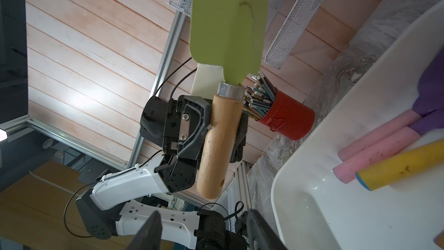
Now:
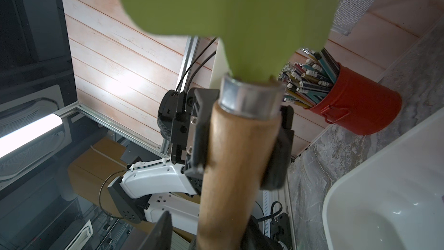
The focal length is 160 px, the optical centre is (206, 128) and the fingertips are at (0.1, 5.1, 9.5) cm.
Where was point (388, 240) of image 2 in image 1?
[310, 209]
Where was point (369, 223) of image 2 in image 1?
[300, 199]
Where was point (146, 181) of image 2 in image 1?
[119, 189]
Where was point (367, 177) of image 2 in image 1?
[297, 163]
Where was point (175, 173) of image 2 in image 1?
[149, 175]
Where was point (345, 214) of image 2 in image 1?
[286, 196]
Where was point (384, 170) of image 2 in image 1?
[305, 156]
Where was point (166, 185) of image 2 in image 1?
[140, 189]
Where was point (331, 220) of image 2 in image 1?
[276, 200]
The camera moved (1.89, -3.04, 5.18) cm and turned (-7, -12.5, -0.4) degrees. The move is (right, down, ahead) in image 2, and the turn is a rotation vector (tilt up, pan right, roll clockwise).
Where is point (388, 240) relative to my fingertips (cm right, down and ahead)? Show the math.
In image 1: (310, 209)
Lens distortion: small
Without the rotation = (310, 209) rotated by (7, 12.5, 0.4) degrees = (359, 199)
Disparity in y = 199 - 240 = -41 px
Pixels from centre = 199 - 128 = 71 px
Depth = (focal length * move down - pixels from centre * move ahead) / disparity = (160 * (-3.04) - 71 * 5.18) / (-41) = (-486.4 - 367.78) / (-41) = -854.18 / (-41) = 20.8 cm
Right of the camera ≈ 23.7 cm
Down from the camera ≈ 13.5 cm
Offset = (right, down, depth) - fingertips = (23.7, 13.5, 20.8) - (0.1, 5.1, 9.5) = (23.6, 8.4, 11.3) cm
Between the fingers? no
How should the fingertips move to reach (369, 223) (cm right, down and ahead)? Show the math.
In image 1: (300, 199)
Lens distortion: small
Without the rotation = (300, 199) rotated by (7, 12.5, 0.4) degrees = (348, 187)
Disparity in y = 187 - 223 = -36 px
Pixels from centre = 187 - 128 = 59 px
Depth = (focal length * move down - pixels from centre * move ahead) / disparity = (160 * (-3.04) - 59 * 5.18) / (-36) = (-486.4 - 305.62) / (-36) = -792.02 / (-36) = 22.0 cm
Right of the camera ≈ 22.6 cm
Down from the camera ≈ 12.2 cm
Offset = (right, down, depth) - fingertips = (22.6, 12.2, 22.0) - (0.1, 5.1, 9.5) = (22.5, 7.1, 12.5) cm
Between the fingers? no
